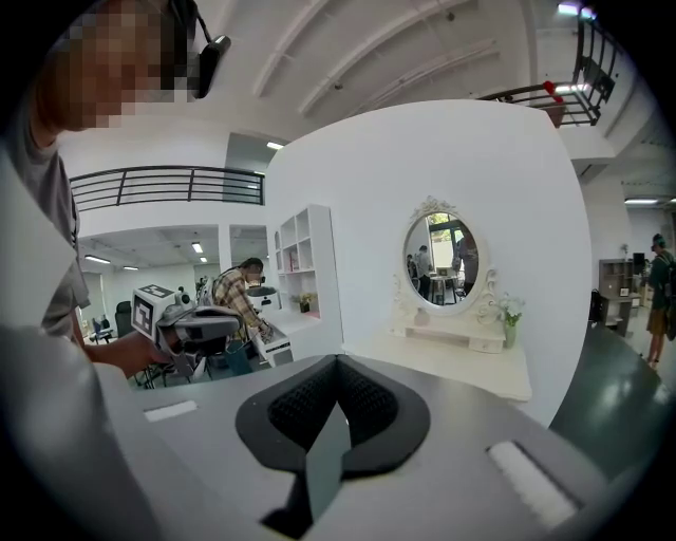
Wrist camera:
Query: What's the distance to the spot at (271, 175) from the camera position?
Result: The depth is 113.9 in.
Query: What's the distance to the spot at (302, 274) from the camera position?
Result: The depth is 78.8 in.
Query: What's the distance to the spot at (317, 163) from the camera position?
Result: The depth is 69.8 in.
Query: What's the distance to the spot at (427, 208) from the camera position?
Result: The depth is 35.3 in.
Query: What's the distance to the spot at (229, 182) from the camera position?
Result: The depth is 116.5 in.
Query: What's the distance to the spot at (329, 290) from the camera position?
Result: The depth is 64.7 in.
